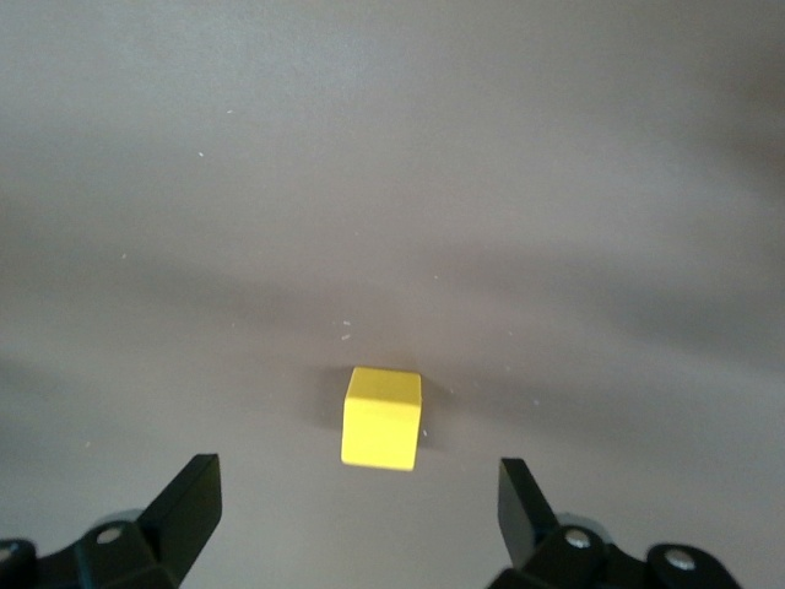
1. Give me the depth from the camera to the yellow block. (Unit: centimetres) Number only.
30.7
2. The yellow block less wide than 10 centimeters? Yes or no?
yes
